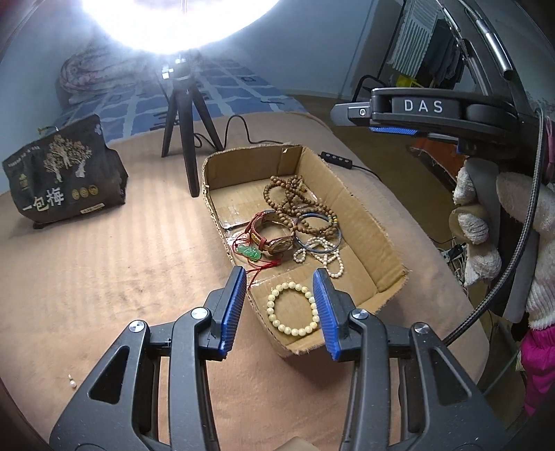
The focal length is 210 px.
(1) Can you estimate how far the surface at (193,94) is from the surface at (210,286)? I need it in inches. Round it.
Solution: Around 10 in
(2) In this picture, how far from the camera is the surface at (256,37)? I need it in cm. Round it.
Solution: Around 112 cm
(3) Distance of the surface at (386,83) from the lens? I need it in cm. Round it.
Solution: Around 174 cm
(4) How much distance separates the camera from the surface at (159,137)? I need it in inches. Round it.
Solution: Around 15 in
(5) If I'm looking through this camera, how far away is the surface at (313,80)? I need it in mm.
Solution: Around 1613 mm
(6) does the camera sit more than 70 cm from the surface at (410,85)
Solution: Yes
